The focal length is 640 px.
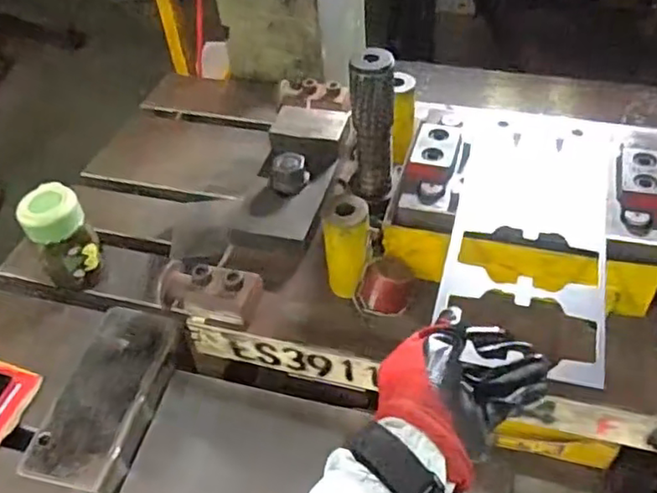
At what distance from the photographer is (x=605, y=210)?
537 mm

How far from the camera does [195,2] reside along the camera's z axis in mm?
1268

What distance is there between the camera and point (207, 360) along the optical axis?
70.0cm

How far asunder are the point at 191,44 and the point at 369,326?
931 millimetres

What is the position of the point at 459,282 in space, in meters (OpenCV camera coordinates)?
(0.101, 0.028, 0.493)

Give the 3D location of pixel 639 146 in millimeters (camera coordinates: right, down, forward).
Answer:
(287, -92, 585)

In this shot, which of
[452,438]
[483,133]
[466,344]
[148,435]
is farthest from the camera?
[483,133]

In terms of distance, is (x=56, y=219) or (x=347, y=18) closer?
(x=56, y=219)

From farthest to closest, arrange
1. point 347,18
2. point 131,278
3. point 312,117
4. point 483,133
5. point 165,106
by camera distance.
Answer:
point 347,18 > point 165,106 > point 131,278 > point 312,117 > point 483,133

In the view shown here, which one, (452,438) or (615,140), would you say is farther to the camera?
(615,140)

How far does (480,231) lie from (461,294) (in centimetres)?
7.0

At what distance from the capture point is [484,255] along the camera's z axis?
22.39 inches

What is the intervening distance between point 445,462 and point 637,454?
0.345 m

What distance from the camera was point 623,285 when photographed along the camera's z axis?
540mm

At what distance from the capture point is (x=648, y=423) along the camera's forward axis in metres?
0.506

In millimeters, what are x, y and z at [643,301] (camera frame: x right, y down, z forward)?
(267, 46, 538)

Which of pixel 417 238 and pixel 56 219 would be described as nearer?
pixel 417 238

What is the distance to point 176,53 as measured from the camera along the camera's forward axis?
1.302 metres

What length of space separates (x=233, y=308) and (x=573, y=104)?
1044 millimetres

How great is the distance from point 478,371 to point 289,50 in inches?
29.78

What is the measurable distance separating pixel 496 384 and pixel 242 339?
249 millimetres

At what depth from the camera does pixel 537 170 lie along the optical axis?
1.911ft

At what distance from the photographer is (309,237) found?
2.095ft
